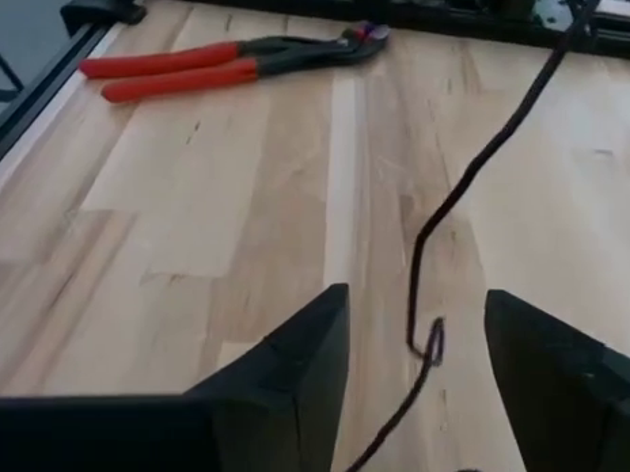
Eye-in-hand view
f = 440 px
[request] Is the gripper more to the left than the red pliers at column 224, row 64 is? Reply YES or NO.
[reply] NO
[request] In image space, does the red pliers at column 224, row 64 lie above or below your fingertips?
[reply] above
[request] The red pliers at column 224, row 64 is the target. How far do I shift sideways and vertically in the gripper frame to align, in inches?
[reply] left 5.2 inches; up 2.2 inches
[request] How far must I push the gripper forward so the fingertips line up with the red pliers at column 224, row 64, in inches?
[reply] 10.5 inches
